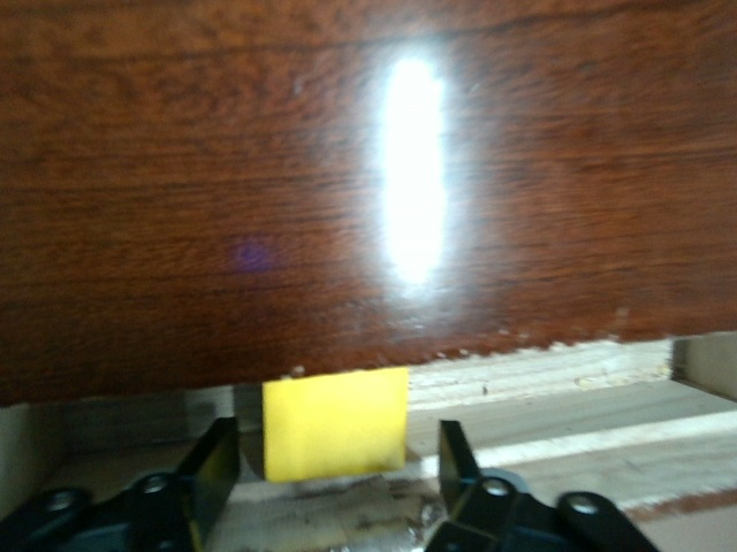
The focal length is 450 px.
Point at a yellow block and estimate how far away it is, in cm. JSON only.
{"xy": [331, 426], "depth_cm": 15.3}
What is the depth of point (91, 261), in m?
0.097
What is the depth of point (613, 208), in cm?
12.1
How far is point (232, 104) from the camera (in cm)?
9.9
